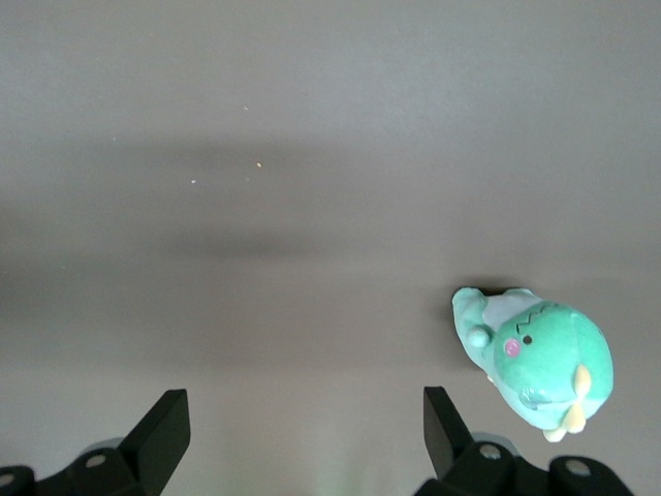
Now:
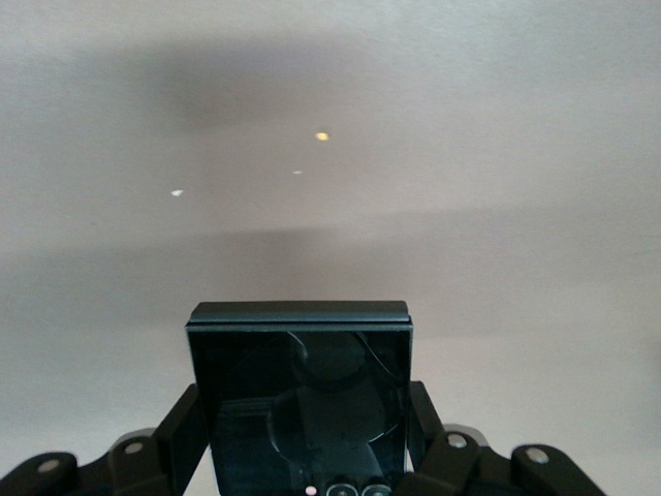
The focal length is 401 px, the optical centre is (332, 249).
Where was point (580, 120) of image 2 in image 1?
[369, 171]
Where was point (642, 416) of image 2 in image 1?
[425, 338]
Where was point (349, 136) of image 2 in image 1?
[272, 166]
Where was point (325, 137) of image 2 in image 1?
[262, 166]
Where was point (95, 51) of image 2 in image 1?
[174, 120]
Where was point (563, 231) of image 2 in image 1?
[368, 222]
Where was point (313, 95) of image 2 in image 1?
[258, 148]
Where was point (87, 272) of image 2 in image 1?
[144, 215]
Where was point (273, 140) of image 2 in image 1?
[240, 164]
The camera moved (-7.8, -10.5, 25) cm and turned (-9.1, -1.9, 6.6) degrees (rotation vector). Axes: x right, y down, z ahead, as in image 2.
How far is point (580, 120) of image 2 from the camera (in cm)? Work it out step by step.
Same point in image 1: (369, 171)
Lens distortion: small
Corrected for the turn = (369, 171) rotated by (9.1, 1.9, -6.6) degrees = (371, 97)
Parallax in x = 371 - 580 = -209 px
Pixels from centre = 371 - 332 = 39 px
Depth = (focal length * move right - pixels from centre * move ahead) / parallax = (401 * (-7.8) - 39 * 25) / (-209) = (-3127.8 - 975) / (-209) = -4102.8 / (-209) = 19.6 cm
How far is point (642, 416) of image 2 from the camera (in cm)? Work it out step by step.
Same point in image 1: (425, 338)
Lens distortion: small
Corrected for the turn = (425, 338) rotated by (9.1, 1.9, -6.6) degrees = (443, 262)
Parallax in x = 443 - 642 = -199 px
Pixels from centre = 443 - 332 = 111 px
Depth = (focal length * move right - pixels from centre * move ahead) / parallax = (401 * (-7.8) - 111 * 25) / (-199) = (-3127.8 - 2775) / (-199) = -5902.8 / (-199) = 29.7 cm
